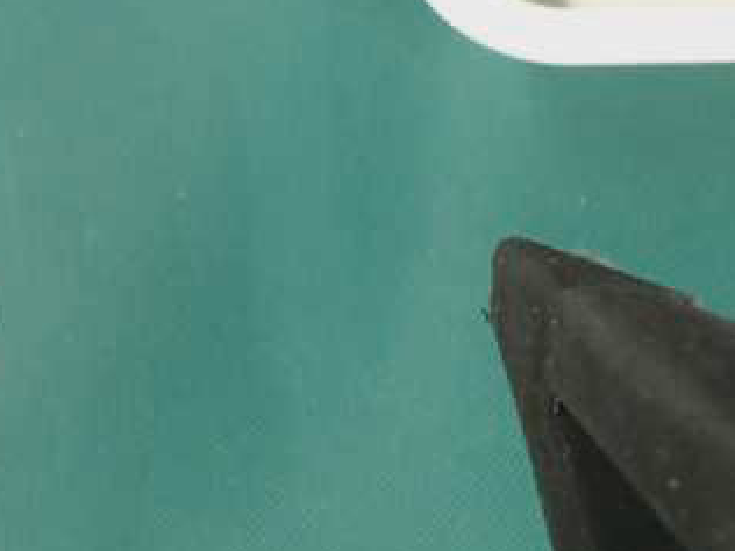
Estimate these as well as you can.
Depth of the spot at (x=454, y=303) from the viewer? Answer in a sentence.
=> The camera is 30.4cm from the spot at (x=454, y=303).
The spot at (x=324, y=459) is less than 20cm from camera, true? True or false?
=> False.
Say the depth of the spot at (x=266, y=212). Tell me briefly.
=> About 30.5cm.
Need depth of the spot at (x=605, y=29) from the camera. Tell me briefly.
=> Looks like 27.8cm.
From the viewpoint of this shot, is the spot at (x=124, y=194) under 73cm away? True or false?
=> True.
